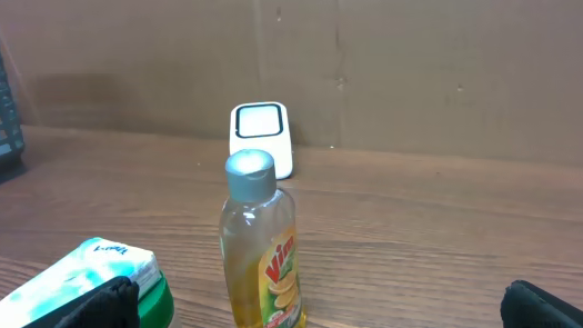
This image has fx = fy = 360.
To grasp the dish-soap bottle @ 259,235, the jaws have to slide left.
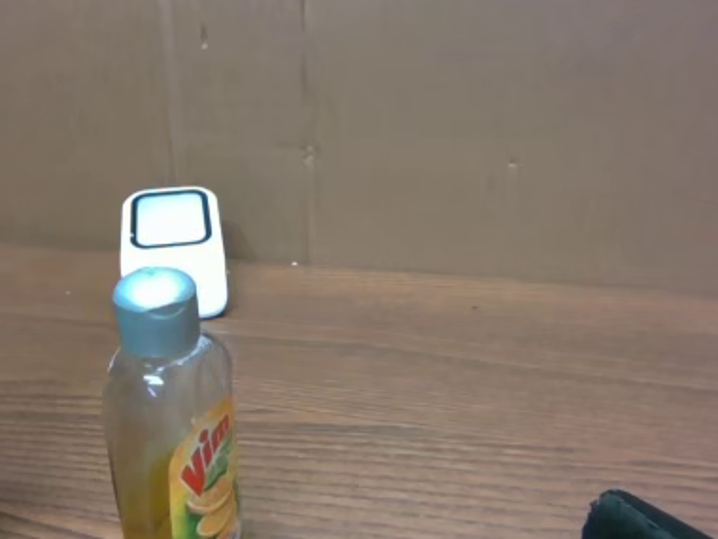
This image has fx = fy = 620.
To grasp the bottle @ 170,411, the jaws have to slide left.
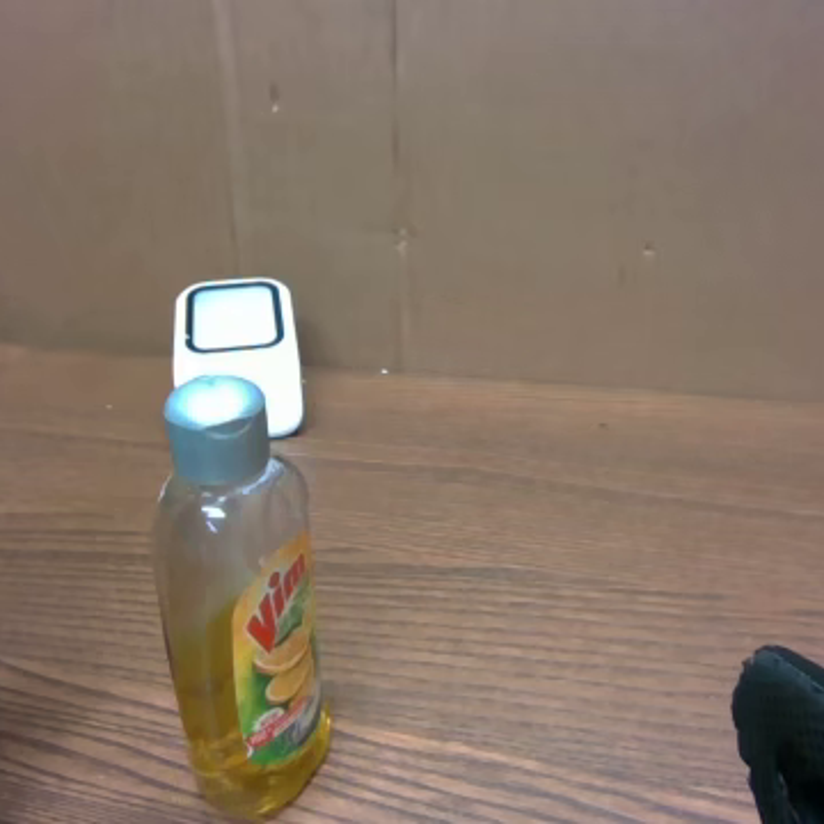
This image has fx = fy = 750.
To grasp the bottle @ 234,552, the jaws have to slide left.
